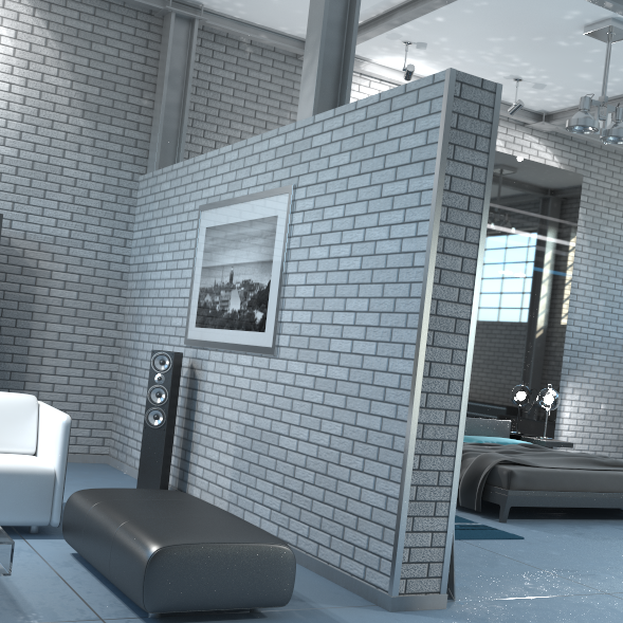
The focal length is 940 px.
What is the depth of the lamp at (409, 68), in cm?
842.9
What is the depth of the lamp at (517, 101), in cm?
911.5
